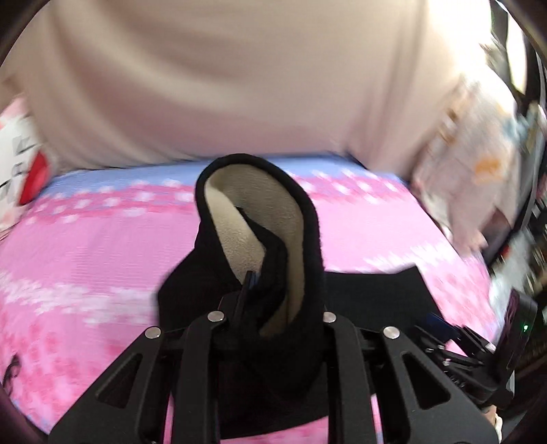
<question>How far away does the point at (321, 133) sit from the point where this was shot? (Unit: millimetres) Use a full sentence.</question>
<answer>The distance between the lens and the point at (321, 133) is 502 mm.</answer>
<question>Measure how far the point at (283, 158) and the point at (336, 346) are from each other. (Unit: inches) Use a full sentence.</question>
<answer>From the point at (283, 158) to the point at (336, 346) it is 23.2 in.</answer>
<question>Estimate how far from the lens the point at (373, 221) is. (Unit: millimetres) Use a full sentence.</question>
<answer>The point at (373, 221) is at a depth of 463 mm.</answer>
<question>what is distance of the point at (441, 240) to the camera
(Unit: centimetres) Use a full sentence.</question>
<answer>The camera sees the point at (441, 240) at a depth of 45.1 cm.</answer>
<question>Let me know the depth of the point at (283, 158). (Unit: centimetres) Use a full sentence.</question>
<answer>The camera is separated from the point at (283, 158) by 60.4 cm.</answer>
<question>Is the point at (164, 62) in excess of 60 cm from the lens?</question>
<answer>No</answer>
